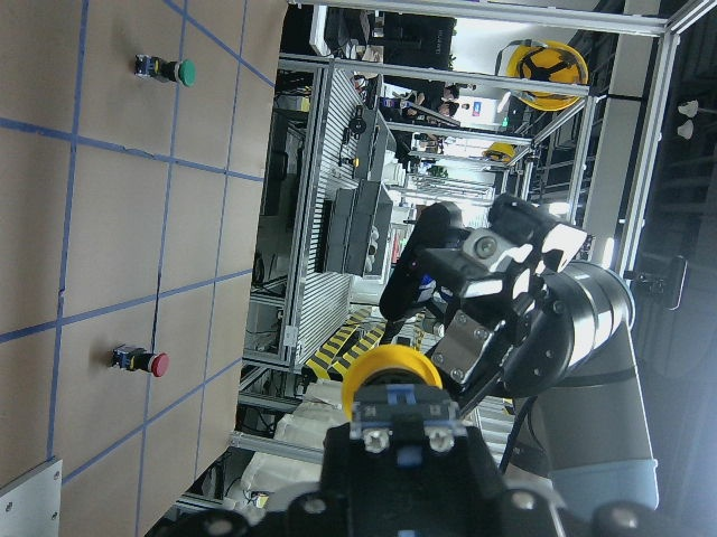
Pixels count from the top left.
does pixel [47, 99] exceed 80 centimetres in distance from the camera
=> No.
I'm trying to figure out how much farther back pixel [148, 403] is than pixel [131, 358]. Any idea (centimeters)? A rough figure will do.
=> 14
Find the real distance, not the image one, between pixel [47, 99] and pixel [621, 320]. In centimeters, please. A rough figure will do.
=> 64
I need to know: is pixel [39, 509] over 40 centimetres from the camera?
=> Yes.
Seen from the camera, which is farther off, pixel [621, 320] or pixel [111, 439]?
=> pixel [111, 439]
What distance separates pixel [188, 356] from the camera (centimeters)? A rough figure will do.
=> 109
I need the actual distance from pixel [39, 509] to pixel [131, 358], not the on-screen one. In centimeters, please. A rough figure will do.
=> 23
